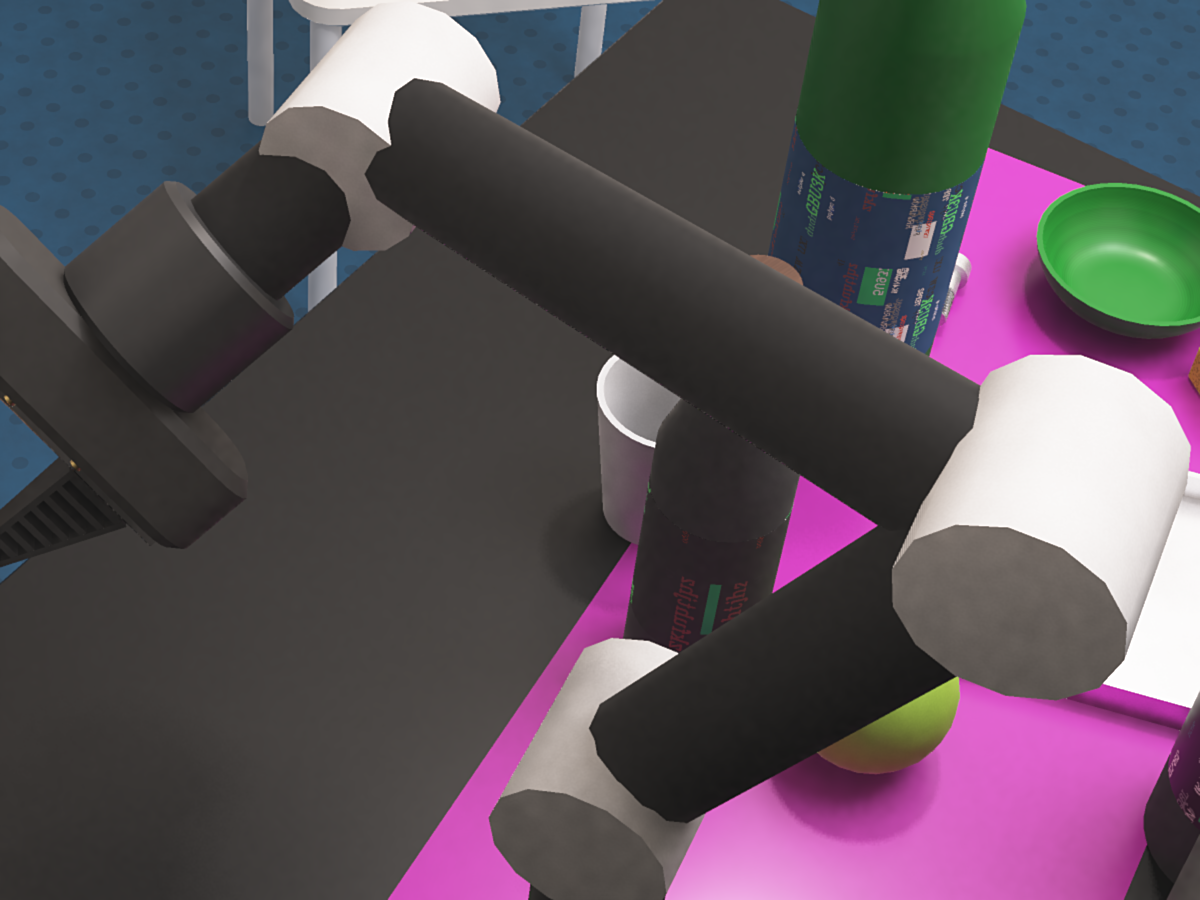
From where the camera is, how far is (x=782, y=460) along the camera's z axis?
2.257ft

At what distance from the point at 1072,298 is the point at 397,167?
49.6cm

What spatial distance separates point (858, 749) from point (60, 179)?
1.796 metres

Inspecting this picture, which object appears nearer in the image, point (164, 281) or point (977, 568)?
point (977, 568)

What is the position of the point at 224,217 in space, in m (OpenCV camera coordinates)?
(-0.133, -0.083, 0.845)

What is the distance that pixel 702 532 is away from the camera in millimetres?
956

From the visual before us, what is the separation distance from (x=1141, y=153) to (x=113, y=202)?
118.9 centimetres

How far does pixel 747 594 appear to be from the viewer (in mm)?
988

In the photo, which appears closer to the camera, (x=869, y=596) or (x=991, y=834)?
(x=869, y=596)

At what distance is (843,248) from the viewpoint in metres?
1.081

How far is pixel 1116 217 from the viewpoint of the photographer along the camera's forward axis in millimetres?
1269

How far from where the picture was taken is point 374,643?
1051mm

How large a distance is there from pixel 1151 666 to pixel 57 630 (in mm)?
489

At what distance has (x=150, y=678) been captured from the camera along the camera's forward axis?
102.7 cm

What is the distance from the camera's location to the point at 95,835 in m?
0.972

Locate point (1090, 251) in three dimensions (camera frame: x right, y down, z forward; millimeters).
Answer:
(261, -105, 1265)

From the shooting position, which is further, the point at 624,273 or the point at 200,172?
the point at 200,172
